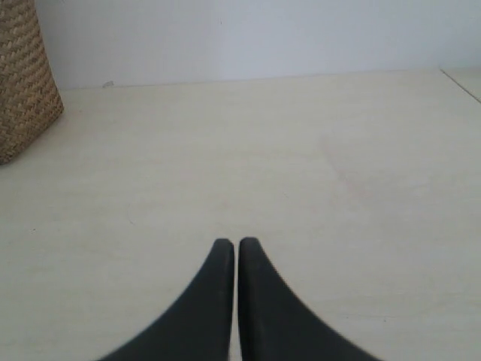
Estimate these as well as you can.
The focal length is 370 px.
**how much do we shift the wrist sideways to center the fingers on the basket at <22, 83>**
The sideways correction needed to align the end effector with the basket at <22, 83> is 26.0cm left.

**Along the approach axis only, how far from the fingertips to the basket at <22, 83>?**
In the pointing direction, the distance still to close between the jaws and the basket at <22, 83> is 36.5cm.

